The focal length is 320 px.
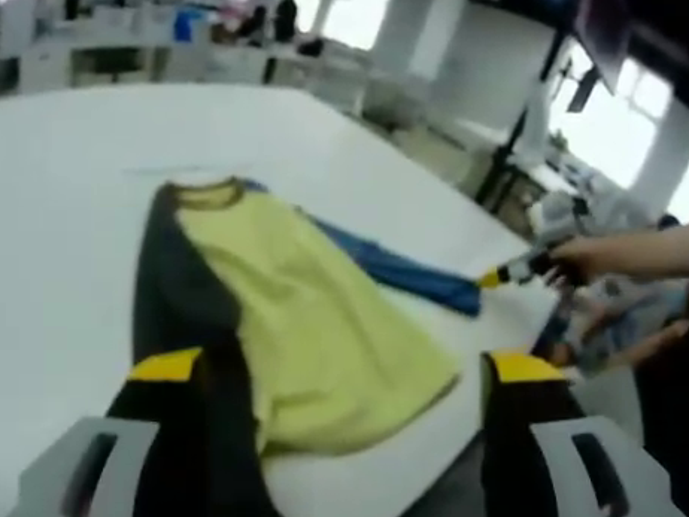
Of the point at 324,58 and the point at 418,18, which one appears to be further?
the point at 418,18

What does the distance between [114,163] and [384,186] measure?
0.549m

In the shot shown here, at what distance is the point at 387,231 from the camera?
54.2 cm

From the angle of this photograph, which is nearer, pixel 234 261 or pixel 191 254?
pixel 191 254

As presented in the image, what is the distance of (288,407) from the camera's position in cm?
25.1

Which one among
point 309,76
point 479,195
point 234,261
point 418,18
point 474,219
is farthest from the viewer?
point 418,18

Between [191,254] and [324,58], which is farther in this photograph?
[324,58]

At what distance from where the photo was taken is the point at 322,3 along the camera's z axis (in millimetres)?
4673

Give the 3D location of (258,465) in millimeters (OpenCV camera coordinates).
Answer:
(-59, 148, 184)

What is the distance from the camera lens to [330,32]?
15.954 ft

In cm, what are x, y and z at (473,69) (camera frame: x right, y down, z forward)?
(204.3, -288.8, 401.1)

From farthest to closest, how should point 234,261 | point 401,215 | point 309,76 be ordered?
point 309,76
point 401,215
point 234,261

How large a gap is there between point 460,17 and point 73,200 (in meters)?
5.633

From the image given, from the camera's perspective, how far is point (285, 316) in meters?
0.330

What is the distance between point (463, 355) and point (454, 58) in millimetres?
5265

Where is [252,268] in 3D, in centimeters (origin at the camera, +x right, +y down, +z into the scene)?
(-10.5, 1.3, 35.3)

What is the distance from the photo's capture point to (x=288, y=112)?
0.895m

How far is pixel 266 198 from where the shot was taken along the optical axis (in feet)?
1.579

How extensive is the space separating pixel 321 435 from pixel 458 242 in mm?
468

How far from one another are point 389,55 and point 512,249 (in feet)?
13.824

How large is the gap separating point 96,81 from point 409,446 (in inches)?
131.84

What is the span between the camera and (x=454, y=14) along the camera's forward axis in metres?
3.391

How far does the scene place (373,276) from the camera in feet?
1.406
